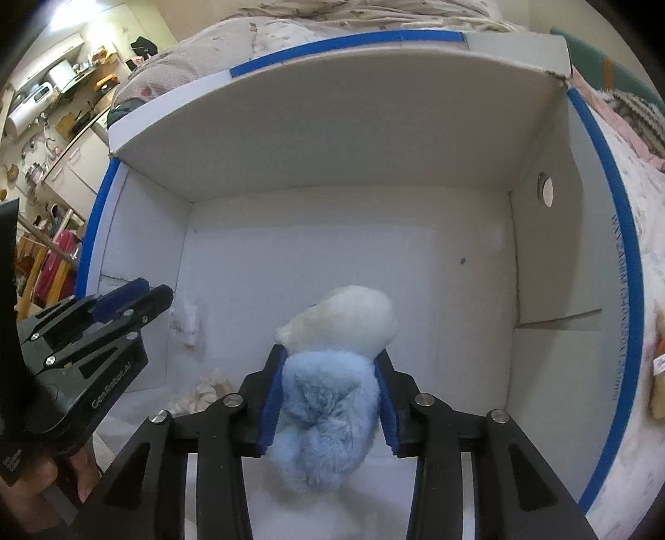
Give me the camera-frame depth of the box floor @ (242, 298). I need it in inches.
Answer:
8
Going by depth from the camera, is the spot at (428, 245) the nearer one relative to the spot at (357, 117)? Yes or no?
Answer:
No
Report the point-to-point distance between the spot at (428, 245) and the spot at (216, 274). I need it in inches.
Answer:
7
